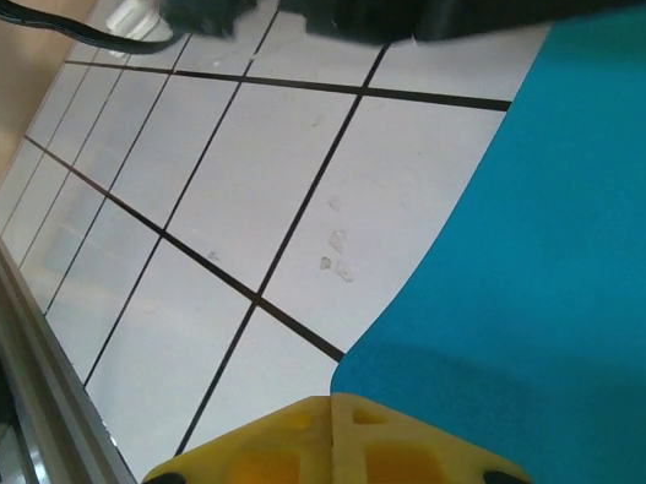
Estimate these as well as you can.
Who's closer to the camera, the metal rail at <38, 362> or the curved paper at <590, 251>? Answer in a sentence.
I'd say the curved paper.
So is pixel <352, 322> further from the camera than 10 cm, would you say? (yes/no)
yes
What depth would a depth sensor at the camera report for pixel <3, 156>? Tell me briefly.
Roughly 61.6 cm from the viewpoint.
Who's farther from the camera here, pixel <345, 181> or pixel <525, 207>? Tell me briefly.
pixel <345, 181>
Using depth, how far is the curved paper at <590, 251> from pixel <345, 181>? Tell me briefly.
Best guess: 9.6 cm.
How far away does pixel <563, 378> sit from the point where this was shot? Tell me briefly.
Roughly 12.5 cm from the viewpoint.
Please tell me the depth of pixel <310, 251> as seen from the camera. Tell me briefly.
Around 19.6 cm.
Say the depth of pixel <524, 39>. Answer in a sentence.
That's 16.6 cm.
